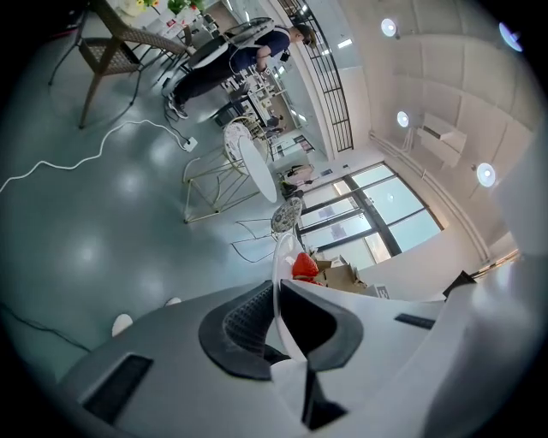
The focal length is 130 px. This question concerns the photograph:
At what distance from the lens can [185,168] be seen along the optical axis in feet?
3.329

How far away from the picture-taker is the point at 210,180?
1.302 m

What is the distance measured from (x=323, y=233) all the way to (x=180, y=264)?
3.971m

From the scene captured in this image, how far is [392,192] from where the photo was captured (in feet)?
11.655

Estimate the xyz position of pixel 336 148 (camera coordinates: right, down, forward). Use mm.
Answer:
(2634, -3057, 4922)

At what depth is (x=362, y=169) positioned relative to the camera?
14.893 feet

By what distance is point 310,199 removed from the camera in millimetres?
4886

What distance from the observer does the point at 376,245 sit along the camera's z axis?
313.3 centimetres

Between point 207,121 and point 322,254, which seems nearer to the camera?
point 207,121

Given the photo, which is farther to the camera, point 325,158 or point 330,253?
point 325,158

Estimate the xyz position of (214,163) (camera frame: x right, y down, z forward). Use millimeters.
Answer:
(-760, -682, 1451)

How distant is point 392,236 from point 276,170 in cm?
473.2

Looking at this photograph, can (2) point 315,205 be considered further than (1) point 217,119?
Yes

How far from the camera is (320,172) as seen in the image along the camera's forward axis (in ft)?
16.507

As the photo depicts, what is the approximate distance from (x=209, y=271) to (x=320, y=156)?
6.230 metres

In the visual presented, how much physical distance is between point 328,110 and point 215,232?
551.2 centimetres

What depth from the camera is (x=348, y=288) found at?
2.146 meters
